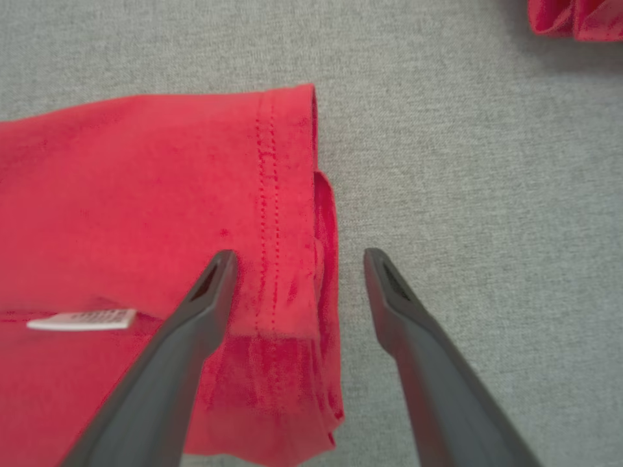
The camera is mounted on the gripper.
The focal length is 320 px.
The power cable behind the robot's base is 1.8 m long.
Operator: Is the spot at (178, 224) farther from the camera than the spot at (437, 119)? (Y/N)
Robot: N
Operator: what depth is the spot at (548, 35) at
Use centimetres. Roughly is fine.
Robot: 15 centimetres
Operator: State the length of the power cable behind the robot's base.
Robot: 1.8 m
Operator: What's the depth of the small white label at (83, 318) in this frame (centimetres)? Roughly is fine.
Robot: 10 centimetres
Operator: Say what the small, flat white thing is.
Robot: It looks like a white label or tag.
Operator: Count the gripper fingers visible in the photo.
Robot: There are two gripper fingers.
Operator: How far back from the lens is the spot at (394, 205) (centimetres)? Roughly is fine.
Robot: 14 centimetres
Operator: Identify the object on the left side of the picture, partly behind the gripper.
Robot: A folded red cloth
